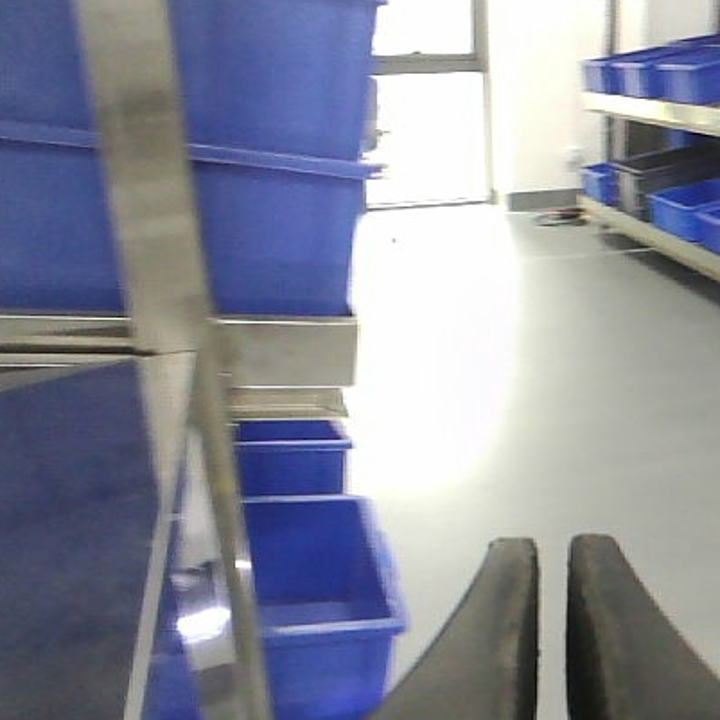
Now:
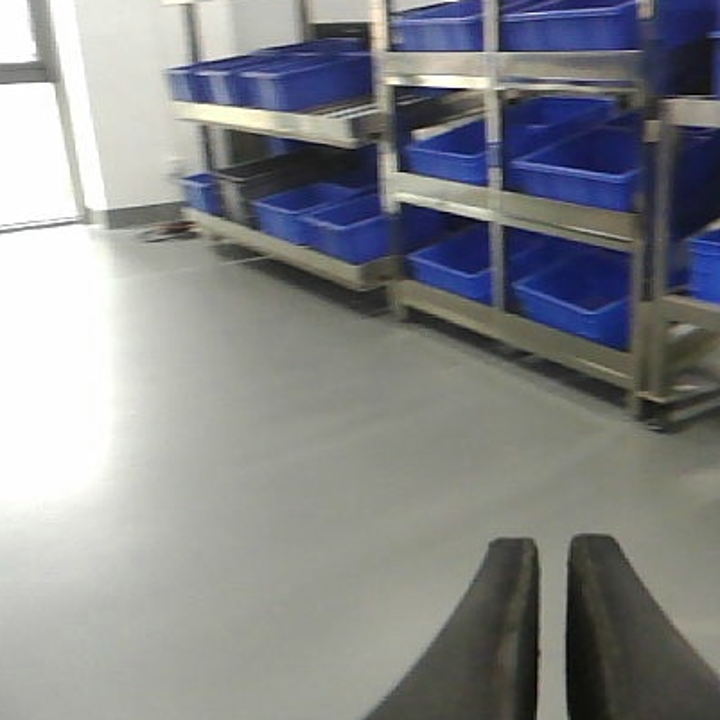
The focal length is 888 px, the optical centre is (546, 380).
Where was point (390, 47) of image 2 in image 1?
out of view
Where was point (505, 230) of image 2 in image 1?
out of view
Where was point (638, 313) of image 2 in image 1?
out of view
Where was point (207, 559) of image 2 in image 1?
hidden
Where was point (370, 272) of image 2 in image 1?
out of view
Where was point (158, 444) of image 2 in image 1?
[545, 430]
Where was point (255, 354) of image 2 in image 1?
[637, 349]
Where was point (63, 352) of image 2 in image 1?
[467, 325]
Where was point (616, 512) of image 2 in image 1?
out of view
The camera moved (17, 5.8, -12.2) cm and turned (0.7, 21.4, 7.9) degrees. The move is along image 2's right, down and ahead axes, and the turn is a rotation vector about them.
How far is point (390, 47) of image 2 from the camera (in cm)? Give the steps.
Match in image 1: out of view, so can't triangulate
Depth ≈ 311.0 cm
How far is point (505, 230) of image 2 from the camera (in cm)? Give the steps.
Match in image 1: out of view, so can't triangulate
Depth ≈ 290.1 cm
